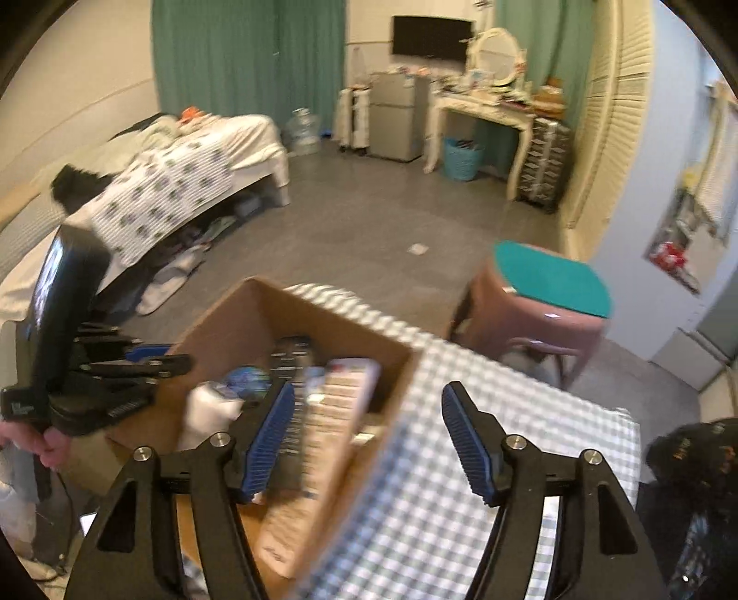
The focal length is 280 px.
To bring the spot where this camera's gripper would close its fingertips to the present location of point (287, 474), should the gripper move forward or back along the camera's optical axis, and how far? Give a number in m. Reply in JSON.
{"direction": "forward", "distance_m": 0.057}

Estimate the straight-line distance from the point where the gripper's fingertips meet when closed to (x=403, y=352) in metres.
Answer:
0.090

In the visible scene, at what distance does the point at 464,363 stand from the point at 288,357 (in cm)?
20.7

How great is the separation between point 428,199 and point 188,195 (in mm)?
1467

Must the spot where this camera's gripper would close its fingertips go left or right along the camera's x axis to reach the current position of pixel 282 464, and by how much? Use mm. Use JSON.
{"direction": "left", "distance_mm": 67}

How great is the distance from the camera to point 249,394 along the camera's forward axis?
0.775 feet

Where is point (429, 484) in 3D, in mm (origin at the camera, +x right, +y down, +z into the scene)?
(60, 169, 234)

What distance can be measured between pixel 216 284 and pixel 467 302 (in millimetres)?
1062

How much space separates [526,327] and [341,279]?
84.5 centimetres

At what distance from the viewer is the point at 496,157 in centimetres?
206.5

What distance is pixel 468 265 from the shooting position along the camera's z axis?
4.321 ft

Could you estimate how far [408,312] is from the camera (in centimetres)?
109.0

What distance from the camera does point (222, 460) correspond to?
2.60 inches

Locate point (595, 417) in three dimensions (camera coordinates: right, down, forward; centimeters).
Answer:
(29.8, 13.9, 26.1)

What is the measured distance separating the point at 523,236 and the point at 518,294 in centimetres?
134.6

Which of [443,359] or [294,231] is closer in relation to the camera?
[443,359]

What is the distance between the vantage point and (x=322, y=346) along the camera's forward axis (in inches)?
10.09

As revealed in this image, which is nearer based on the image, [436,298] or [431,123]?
[436,298]

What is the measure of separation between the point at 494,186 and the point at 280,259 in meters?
1.918

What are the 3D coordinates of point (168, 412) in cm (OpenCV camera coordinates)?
(-16.8, 8.7, 18.5)

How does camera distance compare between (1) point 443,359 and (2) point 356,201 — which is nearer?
(1) point 443,359

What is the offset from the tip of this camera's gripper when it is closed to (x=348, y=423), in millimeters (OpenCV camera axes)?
(-15, 48, 72)

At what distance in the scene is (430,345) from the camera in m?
0.346

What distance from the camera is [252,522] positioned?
18.9 cm

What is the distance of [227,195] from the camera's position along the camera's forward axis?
124.3 cm

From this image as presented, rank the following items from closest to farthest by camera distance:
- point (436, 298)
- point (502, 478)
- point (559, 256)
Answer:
point (502, 478), point (559, 256), point (436, 298)

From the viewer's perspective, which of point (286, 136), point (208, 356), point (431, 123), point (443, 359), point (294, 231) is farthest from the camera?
point (286, 136)
